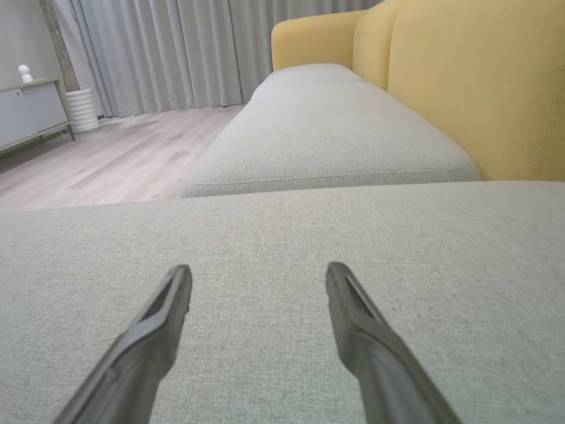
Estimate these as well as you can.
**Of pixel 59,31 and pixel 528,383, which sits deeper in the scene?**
Pixel 59,31, I'd say.

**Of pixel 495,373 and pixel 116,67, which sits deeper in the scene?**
Pixel 116,67, I'd say.

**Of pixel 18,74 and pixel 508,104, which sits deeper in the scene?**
Pixel 18,74, I'd say.

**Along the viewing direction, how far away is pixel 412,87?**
About 113.3 centimetres.

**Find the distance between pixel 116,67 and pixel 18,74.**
roughly 111.3 centimetres

